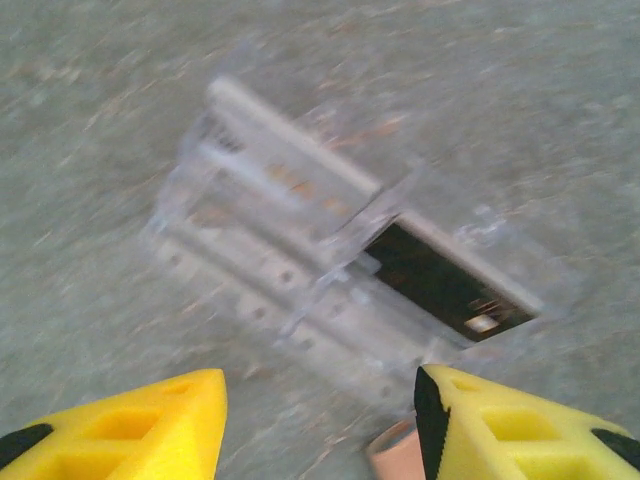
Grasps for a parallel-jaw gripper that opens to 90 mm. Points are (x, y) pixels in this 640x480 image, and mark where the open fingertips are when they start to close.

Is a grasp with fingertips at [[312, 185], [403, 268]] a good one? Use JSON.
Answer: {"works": false, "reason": "too_narrow"}

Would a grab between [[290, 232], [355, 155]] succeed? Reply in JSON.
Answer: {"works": true}

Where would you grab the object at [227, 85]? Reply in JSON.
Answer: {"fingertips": [[325, 274], [401, 186]]}

